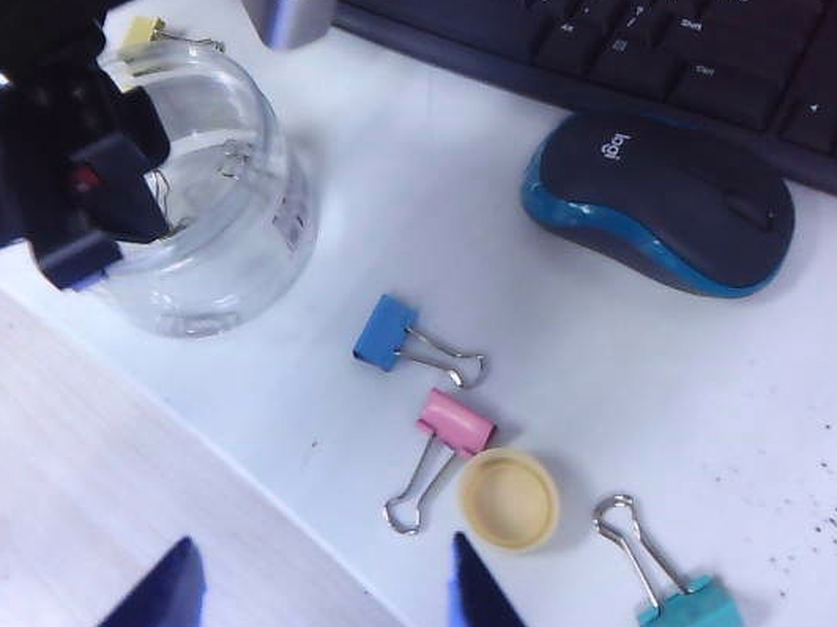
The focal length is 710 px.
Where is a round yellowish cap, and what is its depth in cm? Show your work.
Position in the image: (508, 492)
Edge pixels: (509, 448), (509, 549)
Size in the image = 549 − 448 = 101 px
True size ≈ 3.2 cm
Depth = focal length × true size ÷ size in the image = 710 × 3.2 ÷ 101 = 22.5 cm
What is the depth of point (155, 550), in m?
0.316
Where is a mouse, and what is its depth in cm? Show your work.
Position in the image: (673, 200)
Edge pixels: (541, 144), (785, 251)
Size in the image = √((785 − 541)² + (251 − 144)²) = 266 px
True size ≈ 9.4 cm
Depth = focal length × true size ÷ size in the image = 710 × 9.4 ÷ 266 = 25.1 cm
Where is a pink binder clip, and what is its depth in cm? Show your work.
Position in the image: (448, 421)
Edge pixels: (401, 532), (464, 407)
Size in the image = √((464 − 401)² + (532 − 407)²) = 140 px
True size ≈ 4.8 cm
Depth = focal length × true size ÷ size in the image = 710 × 4.8 ÷ 140 = 24.3 cm
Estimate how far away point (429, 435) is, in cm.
25.9
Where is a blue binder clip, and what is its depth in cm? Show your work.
Position in the image: (390, 326)
Edge pixels: (366, 323), (477, 382)
Size in the image = √((477 − 366)² + (382 − 323)²) = 126 px
True size ≈ 4.7 cm
Depth = focal length × true size ÷ size in the image = 710 × 4.7 ÷ 126 = 26.5 cm
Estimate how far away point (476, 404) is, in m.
0.261
